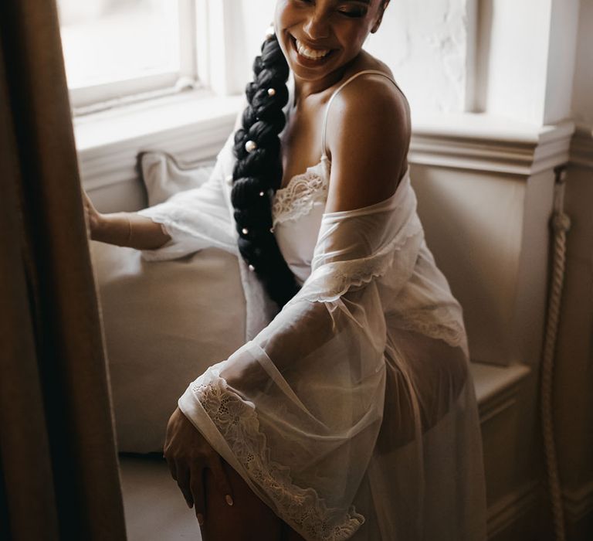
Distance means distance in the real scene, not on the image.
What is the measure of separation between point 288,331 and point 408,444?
1.10ft

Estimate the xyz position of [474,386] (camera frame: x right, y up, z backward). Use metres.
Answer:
(0.37, -0.24, -1.81)

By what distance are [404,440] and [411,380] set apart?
0.36 feet

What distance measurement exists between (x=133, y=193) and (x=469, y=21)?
0.83 m

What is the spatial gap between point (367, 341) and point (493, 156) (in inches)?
24.7

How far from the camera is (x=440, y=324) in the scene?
1676 mm

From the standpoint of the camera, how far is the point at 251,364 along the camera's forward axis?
1.38m

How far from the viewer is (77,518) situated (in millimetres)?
969

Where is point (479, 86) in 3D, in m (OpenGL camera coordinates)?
(0.41, 0.41, -1.97)

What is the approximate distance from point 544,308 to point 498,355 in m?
0.17

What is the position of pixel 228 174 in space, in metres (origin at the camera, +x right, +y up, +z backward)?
(-0.14, 0.20, -1.79)

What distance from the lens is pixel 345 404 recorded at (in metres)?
1.43

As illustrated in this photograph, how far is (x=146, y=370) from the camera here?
1.70m

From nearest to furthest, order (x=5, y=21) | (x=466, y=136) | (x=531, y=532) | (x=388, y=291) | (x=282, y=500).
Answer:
(x=5, y=21) < (x=282, y=500) < (x=388, y=291) < (x=466, y=136) < (x=531, y=532)

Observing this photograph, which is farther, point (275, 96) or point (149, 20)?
point (149, 20)

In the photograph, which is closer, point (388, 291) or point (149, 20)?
point (388, 291)

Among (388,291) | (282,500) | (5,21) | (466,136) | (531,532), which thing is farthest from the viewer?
(531,532)

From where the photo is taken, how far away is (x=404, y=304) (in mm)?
1656

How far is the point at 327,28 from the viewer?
4.92 ft

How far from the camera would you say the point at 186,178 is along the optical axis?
2.01m

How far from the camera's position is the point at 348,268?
145cm

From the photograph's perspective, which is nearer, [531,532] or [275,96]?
[275,96]

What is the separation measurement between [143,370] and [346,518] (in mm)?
513
